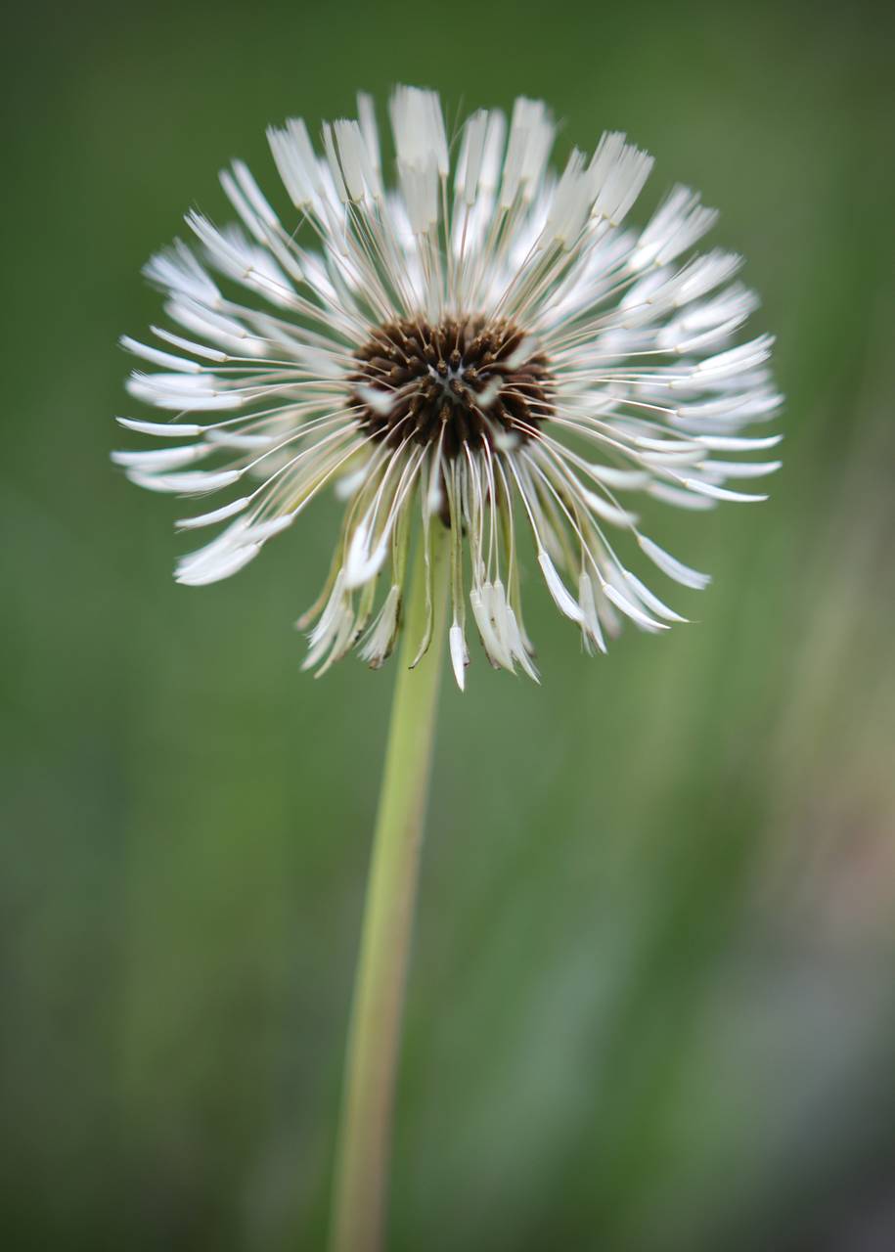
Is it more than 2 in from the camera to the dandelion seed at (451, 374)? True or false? True.
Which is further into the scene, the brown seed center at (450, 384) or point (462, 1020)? Point (462, 1020).
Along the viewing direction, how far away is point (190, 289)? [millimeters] About 101 mm.
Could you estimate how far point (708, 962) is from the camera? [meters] About 0.124 m.
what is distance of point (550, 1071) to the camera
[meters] About 0.124 m.
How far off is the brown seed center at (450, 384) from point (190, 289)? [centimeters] About 1.8 cm.
